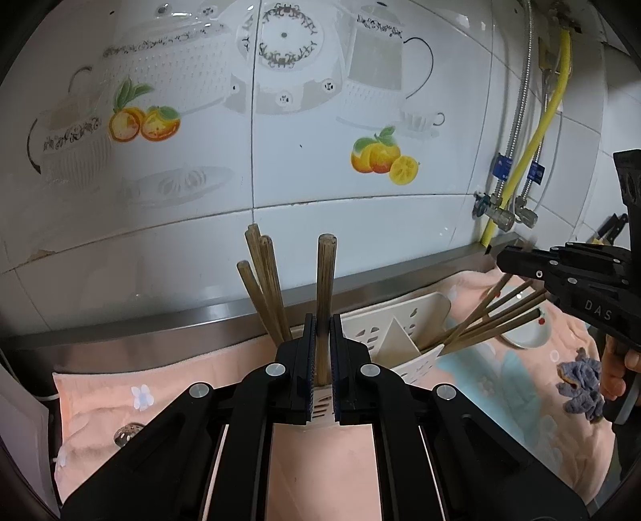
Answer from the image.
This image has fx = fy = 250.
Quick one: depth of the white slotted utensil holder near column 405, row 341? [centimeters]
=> 25.2 cm
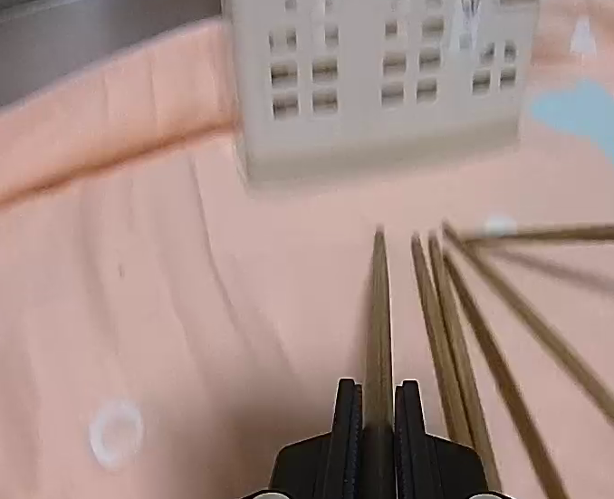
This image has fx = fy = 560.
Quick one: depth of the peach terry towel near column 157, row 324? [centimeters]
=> 25.0 cm
